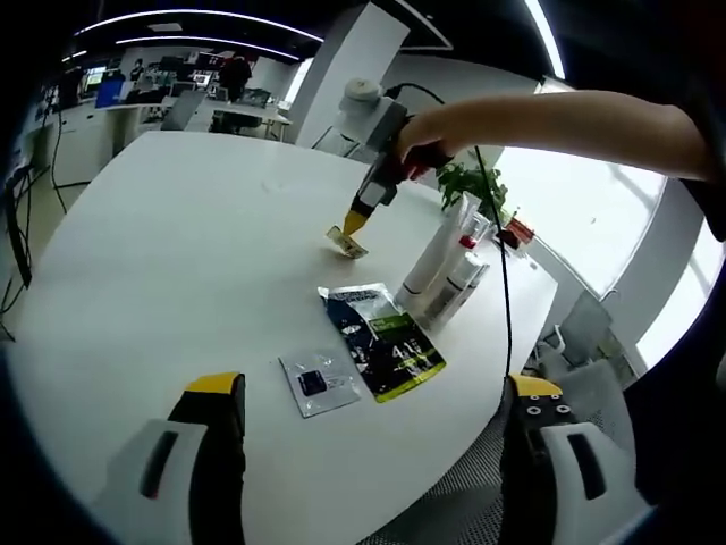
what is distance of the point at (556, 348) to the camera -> It's 112.5 centimeters away.
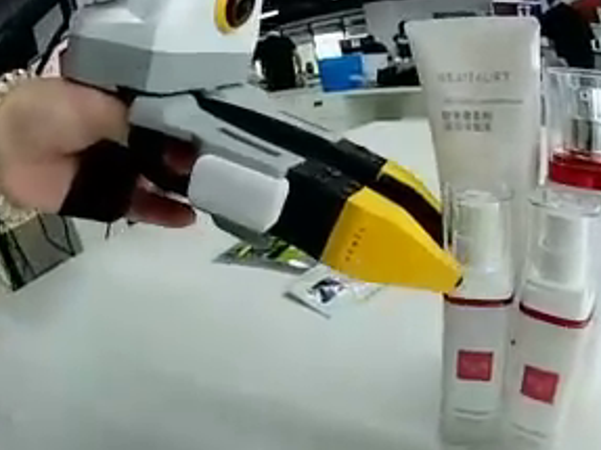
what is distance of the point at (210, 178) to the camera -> It's 15.1 centimeters away.
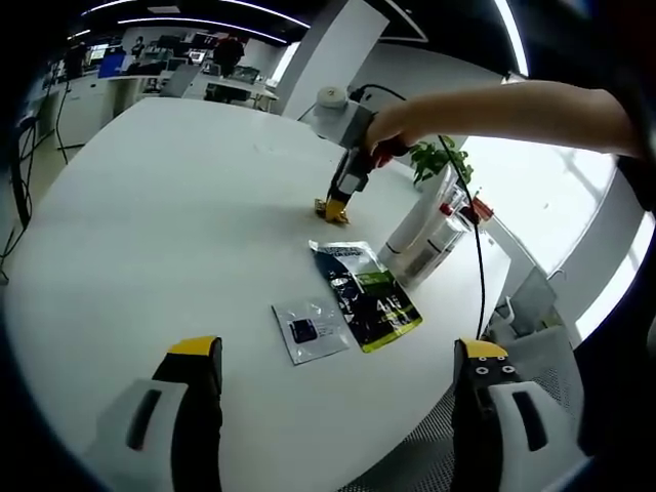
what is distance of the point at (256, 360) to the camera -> It's 15.2 centimeters away.
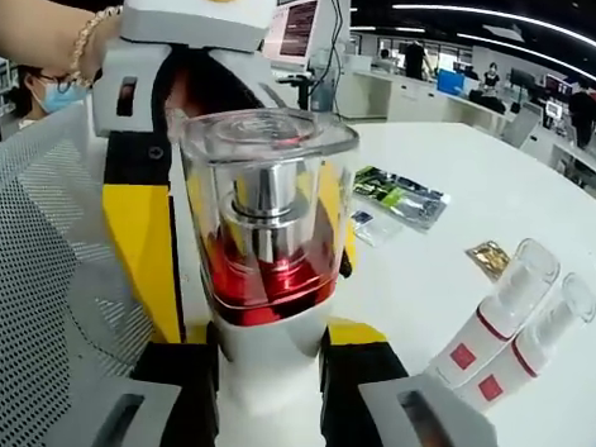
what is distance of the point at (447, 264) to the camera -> It's 26.5 centimeters away.
